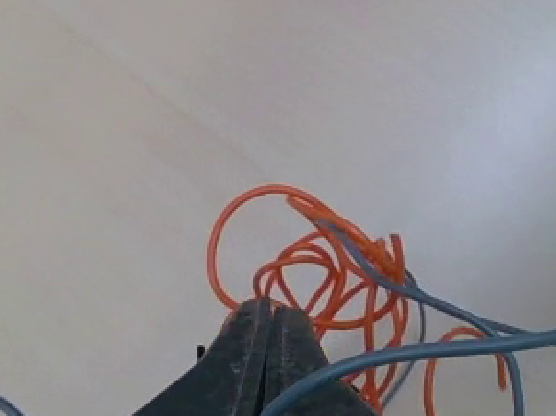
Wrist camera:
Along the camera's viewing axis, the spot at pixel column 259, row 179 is 12.6 in out.
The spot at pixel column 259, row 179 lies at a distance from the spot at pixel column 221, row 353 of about 8.2 in.
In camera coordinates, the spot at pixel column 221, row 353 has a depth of 4.4 in.
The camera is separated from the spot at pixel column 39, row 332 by 12.6 in.
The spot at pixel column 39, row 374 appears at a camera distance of 12.4 in.
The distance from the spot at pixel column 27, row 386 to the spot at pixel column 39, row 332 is 0.9 in.
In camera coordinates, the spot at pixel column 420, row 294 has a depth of 11.6 in.
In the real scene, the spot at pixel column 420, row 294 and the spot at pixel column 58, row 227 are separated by 6.2 in, point to point.
